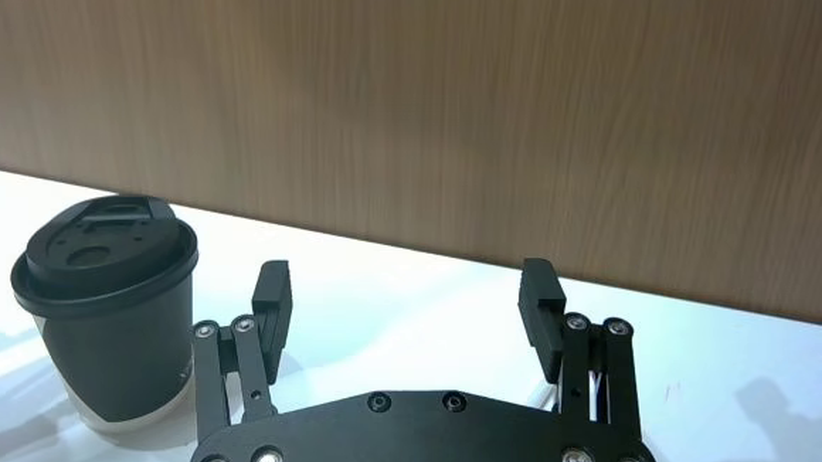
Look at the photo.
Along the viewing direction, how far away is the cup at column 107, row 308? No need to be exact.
It's about 25 cm away.
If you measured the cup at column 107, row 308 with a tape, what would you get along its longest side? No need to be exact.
Roughly 12 cm at its longest.
